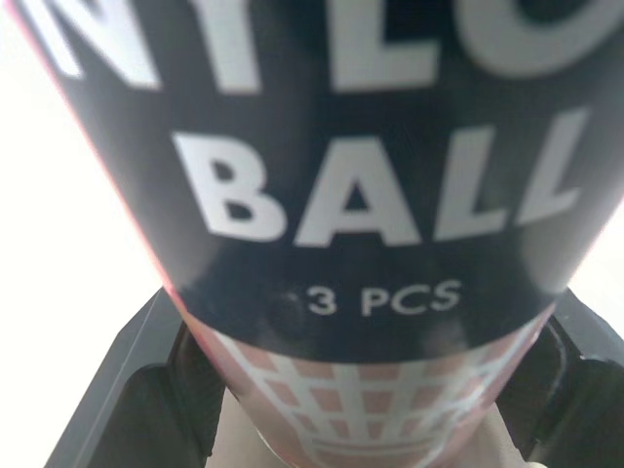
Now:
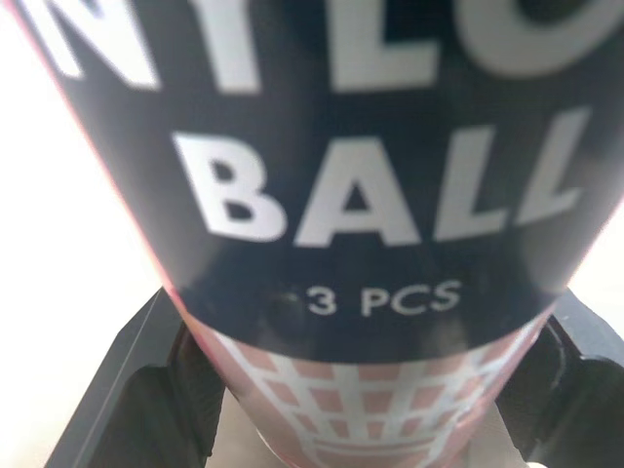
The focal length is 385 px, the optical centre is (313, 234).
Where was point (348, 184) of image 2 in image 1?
moved
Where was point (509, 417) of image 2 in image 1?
on the gripper
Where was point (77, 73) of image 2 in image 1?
on the gripper
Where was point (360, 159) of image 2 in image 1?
moved
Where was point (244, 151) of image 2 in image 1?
moved
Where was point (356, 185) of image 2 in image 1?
moved
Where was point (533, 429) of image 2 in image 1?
on the gripper
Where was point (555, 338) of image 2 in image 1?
on the gripper
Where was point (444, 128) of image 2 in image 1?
on the gripper
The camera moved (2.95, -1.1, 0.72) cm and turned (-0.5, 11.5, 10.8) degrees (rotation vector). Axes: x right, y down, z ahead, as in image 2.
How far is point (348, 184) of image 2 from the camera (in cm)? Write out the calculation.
Match in image 1: it moved, so can't triangulate
Estimated depth ≈ 3.8 cm
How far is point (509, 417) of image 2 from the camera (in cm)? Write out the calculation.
Match in image 1: it moves with the camera, so can't triangulate
Estimated depth ≈ 6.9 cm
